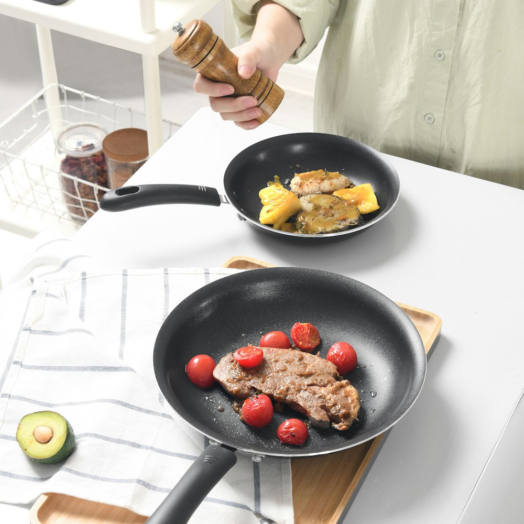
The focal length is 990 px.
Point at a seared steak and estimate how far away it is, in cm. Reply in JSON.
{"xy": [294, 385], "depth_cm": 98.0}
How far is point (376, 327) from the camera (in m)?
1.04
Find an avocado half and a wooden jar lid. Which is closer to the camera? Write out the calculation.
Avocado half: pixel (45, 437), depth ~ 92.4 cm
Wooden jar lid: pixel (126, 145), depth ~ 177.5 cm
Depths: 92.4 < 177.5
Answer: avocado half
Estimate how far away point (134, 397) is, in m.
0.99
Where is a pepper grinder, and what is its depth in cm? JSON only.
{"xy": [222, 65], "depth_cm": 111.9}
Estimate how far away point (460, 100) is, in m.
1.27
